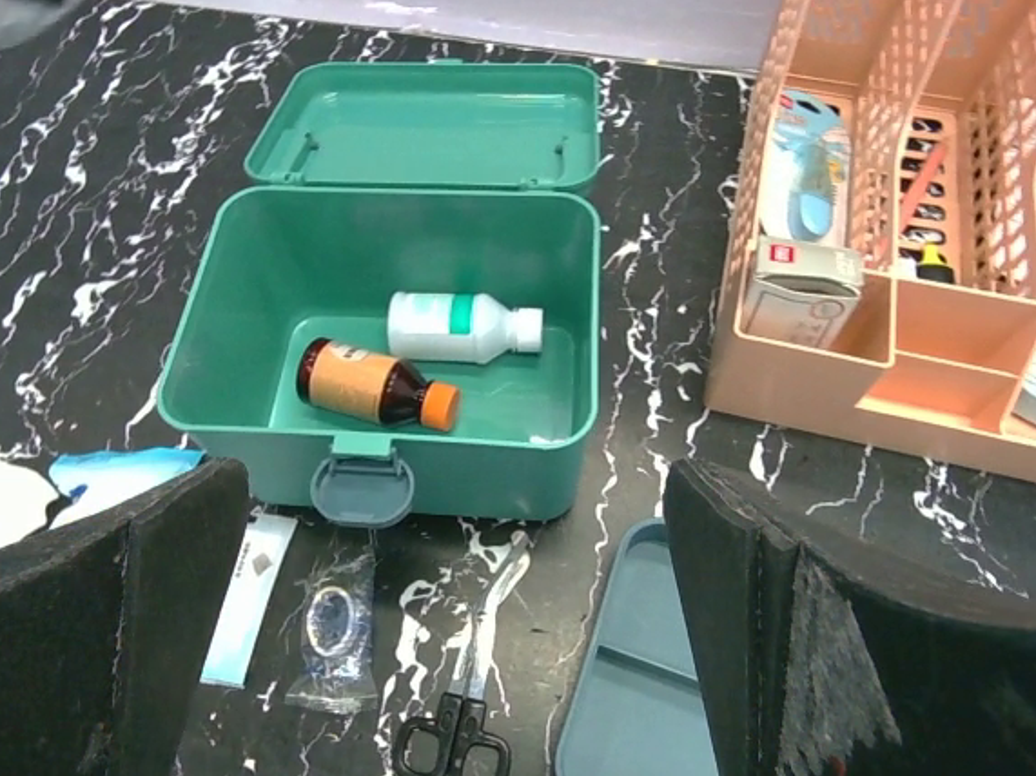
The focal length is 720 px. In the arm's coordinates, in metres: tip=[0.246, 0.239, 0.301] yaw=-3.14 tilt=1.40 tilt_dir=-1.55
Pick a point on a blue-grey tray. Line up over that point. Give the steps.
Blue-grey tray: at (655, 693)
Going straight down, the gripper lands at: (521, 675)
Gap right in the picture ≈ 0.073 m
Gap up in the picture ≈ -0.010 m
Picture right, in the arm's axes = (cos(yaw), sin(yaw)) = (cos(-3.14), sin(-3.14)) = (-1.000, -0.002)
Picture up, in the arm's axes = (-sin(yaw), cos(yaw)) = (0.002, -1.000)
Move = gap right · picture right + gap up · picture up = 0.073 · (-1.000, -0.002) + (-0.010) · (0.002, -1.000) = (-0.073, 0.010) m
Target = tip + move = (0.246, 0.239) + (-0.073, 0.010) = (0.173, 0.249) m
Length of the move = √((-0.073)² + 0.010²) = 0.074 m
Already lined up (within 0.02 m)? 0.074 ≥ 0.02, so no
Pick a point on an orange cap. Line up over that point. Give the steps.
Orange cap: at (439, 407)
Going straight down, the gripper lands at: (521, 675)
Gap right in the picture ≈ -0.043 m
Gap up in the picture ≈ 0.149 m
Picture right, in the arm's axes = (cos(yaw), sin(yaw)) = (cos(-3.14), sin(-3.14)) = (-1.000, -0.002)
Picture up, in the arm's axes = (-sin(yaw), cos(yaw)) = (0.002, -1.000)
Move = gap right · picture right + gap up · picture up = -0.043 · (-1.000, -0.002) + 0.149 · (0.002, -1.000) = (0.043, -0.149) m
Target = tip + move = (0.246, 0.239) + (0.043, -0.149) = (0.289, 0.090) m
Length of the move = √(0.043² + (-0.149)²) = 0.155 m
Already lined up (within 0.02 m)? 0.155 ≥ 0.02, so no
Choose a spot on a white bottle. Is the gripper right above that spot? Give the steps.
White bottle: at (465, 327)
Going straight down, the gripper lands at: (521, 675)
Gap right in the picture ≈ -0.028 m
Gap up in the picture ≈ 0.202 m
Picture right, in the arm's axes = (cos(yaw), sin(yaw)) = (cos(-3.14), sin(-3.14)) = (-1.000, -0.002)
Picture up, in the arm's axes = (-sin(yaw), cos(yaw)) = (0.002, -1.000)
Move = gap right · picture right + gap up · picture up = -0.028 · (-1.000, -0.002) + 0.202 · (0.002, -1.000) = (0.028, -0.202) m
Target = tip + move = (0.246, 0.239) + (0.028, -0.202) = (0.274, 0.037) m
Length of the move = √(0.028² + (-0.202)²) = 0.204 m
Lined up (within 0.02 m)? 0.204 ≥ 0.02, so no
